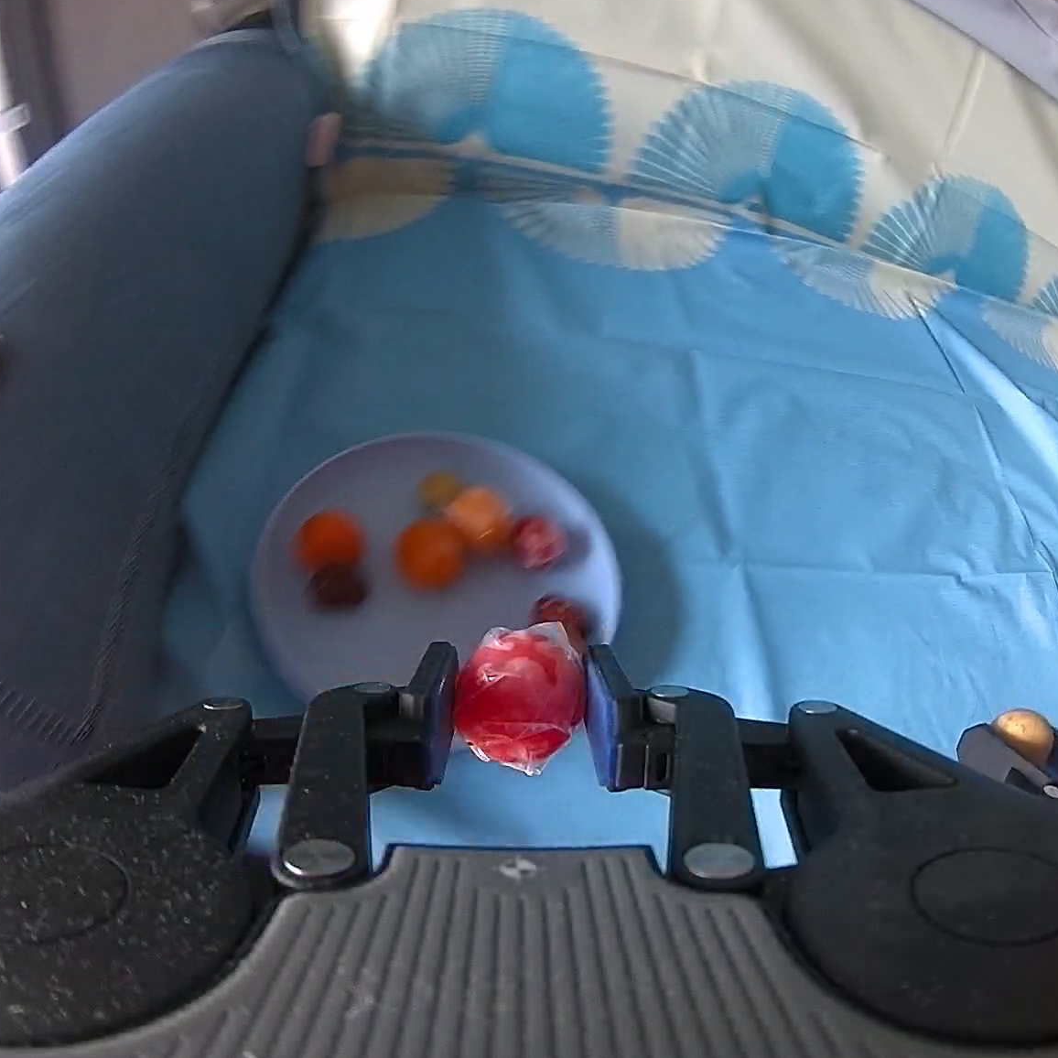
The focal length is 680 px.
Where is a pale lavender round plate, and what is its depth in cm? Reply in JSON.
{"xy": [286, 561], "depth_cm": 35.4}
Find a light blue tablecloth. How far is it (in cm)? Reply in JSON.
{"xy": [817, 478], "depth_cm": 48.9}
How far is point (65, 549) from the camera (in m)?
0.255
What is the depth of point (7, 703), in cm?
20.1
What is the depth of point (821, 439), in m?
0.516
